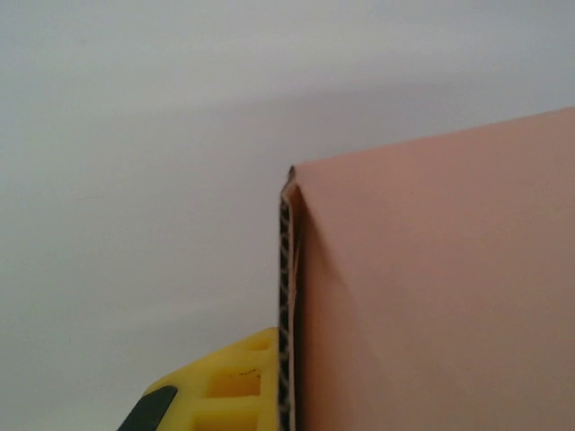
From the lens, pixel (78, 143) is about 0.290 m away.
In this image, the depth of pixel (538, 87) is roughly 0.348 m.
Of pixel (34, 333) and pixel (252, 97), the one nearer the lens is pixel (34, 333).
